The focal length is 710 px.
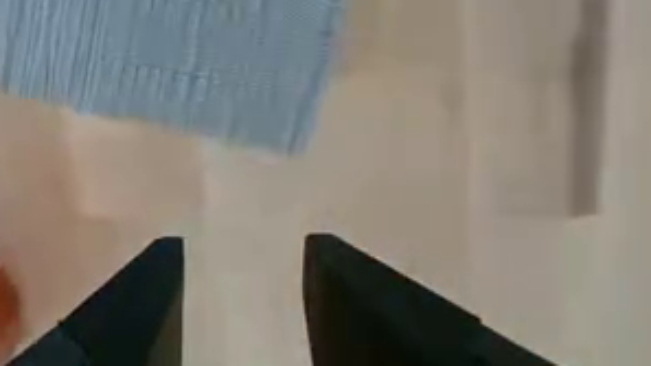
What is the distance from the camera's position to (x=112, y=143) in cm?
23.2

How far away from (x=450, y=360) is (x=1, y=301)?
22.2 centimetres

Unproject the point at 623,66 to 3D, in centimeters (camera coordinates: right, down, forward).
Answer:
(9.1, -3.7, 24.3)

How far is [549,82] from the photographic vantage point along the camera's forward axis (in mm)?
242

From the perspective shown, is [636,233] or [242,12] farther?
[636,233]

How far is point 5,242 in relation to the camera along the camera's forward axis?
24.1cm

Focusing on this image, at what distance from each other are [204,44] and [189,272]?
83 mm

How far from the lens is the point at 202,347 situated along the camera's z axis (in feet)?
0.874

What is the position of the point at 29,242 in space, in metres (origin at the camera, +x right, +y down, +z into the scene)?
(-0.106, 0.022, 0.242)

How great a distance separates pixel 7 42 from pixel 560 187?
19.0cm

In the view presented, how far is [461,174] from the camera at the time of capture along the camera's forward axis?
0.822 ft

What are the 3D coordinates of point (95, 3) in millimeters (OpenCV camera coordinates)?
(-73, -57, 214)

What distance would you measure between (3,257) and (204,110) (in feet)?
0.307

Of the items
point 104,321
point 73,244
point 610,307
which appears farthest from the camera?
point 610,307

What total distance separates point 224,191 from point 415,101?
0.070m

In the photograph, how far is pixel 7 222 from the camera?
0.239m

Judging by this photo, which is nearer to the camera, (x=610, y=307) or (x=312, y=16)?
(x=312, y=16)

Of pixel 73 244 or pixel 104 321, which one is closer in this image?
pixel 104 321

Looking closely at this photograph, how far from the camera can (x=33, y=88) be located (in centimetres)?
22.2

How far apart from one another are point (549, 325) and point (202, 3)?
16.9 cm

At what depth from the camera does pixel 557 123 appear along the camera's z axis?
24.8 centimetres

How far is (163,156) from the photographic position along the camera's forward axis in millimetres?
236

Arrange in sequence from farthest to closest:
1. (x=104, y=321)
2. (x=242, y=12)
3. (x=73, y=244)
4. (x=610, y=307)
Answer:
(x=610, y=307) → (x=73, y=244) → (x=242, y=12) → (x=104, y=321)
